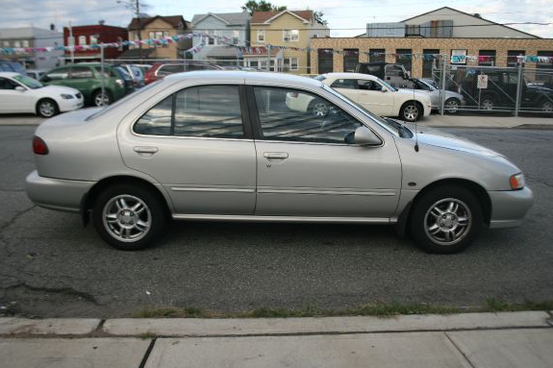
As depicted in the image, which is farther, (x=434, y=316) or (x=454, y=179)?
(x=454, y=179)

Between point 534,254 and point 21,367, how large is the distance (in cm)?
440

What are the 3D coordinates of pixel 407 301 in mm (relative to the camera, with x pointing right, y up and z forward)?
(980, -879, 3948)

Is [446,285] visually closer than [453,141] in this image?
Yes

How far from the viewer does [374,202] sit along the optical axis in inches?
185

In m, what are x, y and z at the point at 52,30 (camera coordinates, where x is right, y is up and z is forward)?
(-29.53, 20.28, 68.39)

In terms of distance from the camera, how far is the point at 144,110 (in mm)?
4670

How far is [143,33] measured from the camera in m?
64.6

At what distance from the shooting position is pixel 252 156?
15.0ft

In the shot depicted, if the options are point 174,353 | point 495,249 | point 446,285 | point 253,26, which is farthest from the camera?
point 253,26

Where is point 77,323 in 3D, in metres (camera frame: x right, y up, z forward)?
(-1.31, -0.92, 3.44)

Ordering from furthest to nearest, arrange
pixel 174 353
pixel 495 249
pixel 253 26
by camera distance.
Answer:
pixel 253 26
pixel 495 249
pixel 174 353

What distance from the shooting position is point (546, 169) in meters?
8.91

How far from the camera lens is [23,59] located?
3281 cm

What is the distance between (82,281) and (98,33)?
68779 mm

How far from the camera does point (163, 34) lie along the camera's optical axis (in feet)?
208

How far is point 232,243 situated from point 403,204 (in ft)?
5.41

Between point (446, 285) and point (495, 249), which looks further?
point (495, 249)

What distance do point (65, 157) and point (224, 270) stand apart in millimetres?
1738

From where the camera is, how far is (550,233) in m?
5.56

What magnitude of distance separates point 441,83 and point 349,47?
112 ft

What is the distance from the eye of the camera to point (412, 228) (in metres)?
4.79

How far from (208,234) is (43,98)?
12595 mm
